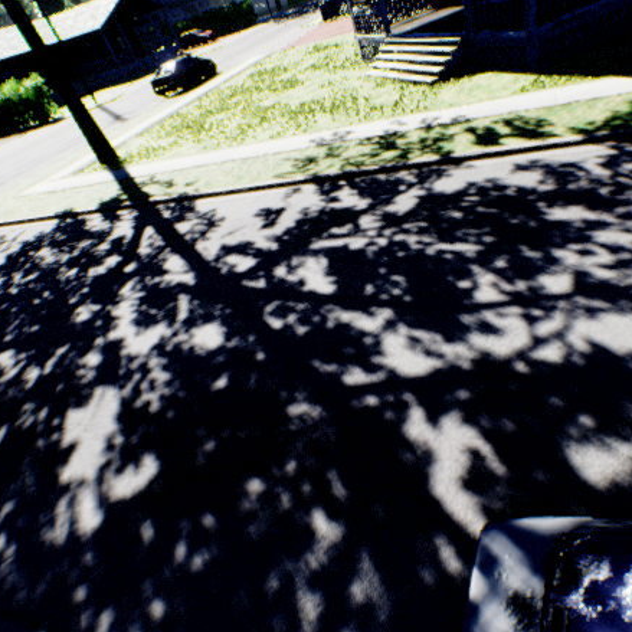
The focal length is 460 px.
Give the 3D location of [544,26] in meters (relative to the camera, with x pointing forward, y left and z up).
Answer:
(11.35, -6.11, 7.73)

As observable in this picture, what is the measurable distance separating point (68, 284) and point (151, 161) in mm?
7581

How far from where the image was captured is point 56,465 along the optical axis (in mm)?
6001

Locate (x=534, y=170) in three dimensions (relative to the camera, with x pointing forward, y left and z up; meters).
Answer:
(7.85, -3.98, 2.65)

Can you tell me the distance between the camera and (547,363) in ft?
15.2

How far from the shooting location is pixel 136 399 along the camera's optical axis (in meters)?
6.49

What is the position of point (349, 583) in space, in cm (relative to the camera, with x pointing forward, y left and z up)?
(373, -28, -211)

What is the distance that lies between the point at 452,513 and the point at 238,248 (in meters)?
6.65

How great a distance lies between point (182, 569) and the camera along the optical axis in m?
4.35

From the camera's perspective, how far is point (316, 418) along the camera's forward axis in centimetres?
514

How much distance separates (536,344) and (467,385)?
926 millimetres

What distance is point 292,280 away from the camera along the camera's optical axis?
7.58m

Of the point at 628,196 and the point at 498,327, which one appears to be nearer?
the point at 498,327

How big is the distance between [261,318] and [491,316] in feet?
10.9

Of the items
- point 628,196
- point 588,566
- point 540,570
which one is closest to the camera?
point 588,566

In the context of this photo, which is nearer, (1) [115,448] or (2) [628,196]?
(1) [115,448]

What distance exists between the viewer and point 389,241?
756 centimetres

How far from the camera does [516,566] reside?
92.8 inches

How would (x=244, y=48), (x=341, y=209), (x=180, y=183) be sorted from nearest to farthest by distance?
(x=341, y=209)
(x=180, y=183)
(x=244, y=48)

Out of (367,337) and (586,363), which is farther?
(367,337)

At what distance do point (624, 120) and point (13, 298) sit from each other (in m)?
13.0

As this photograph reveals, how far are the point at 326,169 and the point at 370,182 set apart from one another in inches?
60.8

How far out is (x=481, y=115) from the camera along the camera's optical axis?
10.4 m
